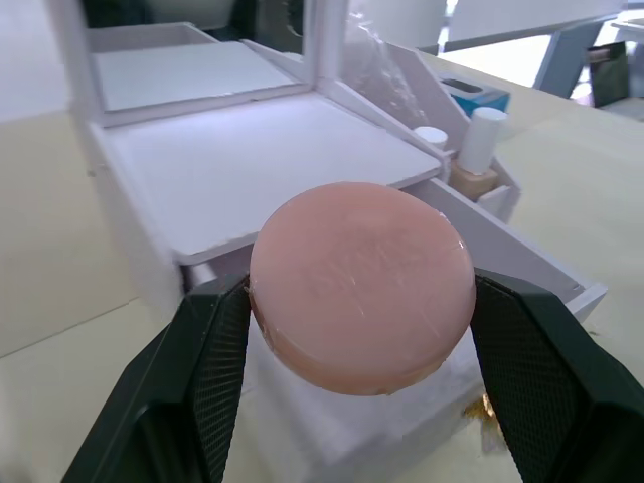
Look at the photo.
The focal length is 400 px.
<question>how about the point at (502, 254), is it farther than 140 millimetres from the camera</question>
<answer>Yes.</answer>
<question>how far apart the point at (410, 290) and the point at (411, 227)</question>
<answer>18 millimetres.</answer>
<question>How far into the scene is the point at (413, 181), counting from the camera?</question>
<answer>214 millimetres.</answer>
